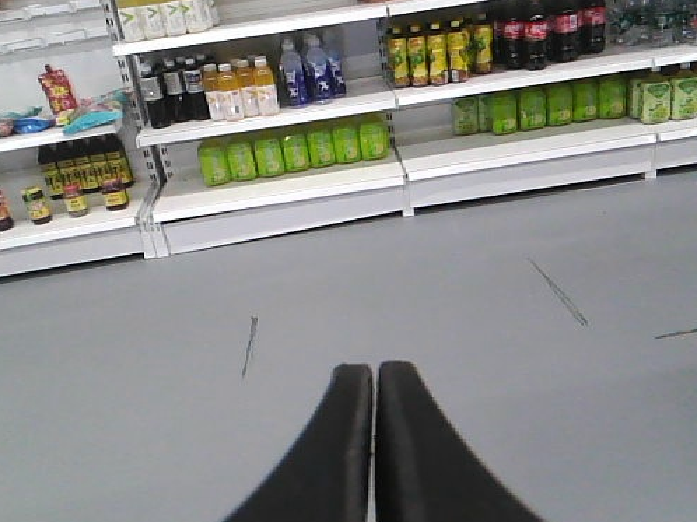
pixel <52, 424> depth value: 1.71 meters
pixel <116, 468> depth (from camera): 1.53 meters
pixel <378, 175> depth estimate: 2.45 meters
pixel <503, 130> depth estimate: 2.62 meters
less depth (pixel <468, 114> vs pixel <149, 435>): pixel <149, 435>
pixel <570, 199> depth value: 2.41 meters
